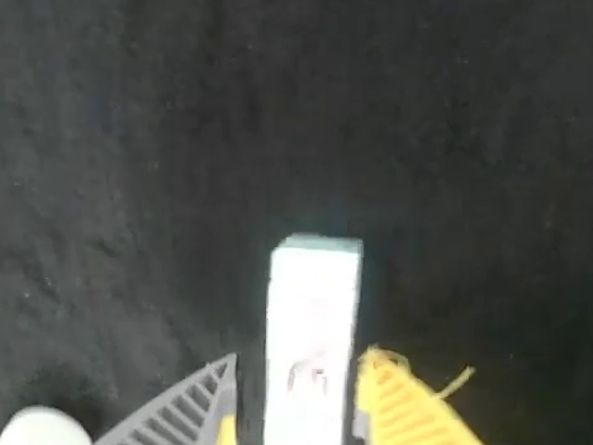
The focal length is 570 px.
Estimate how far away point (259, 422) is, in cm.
14.4
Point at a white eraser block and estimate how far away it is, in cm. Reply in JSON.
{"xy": [313, 298], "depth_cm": 10.7}
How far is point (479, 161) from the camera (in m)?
0.123
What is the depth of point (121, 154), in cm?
12.7
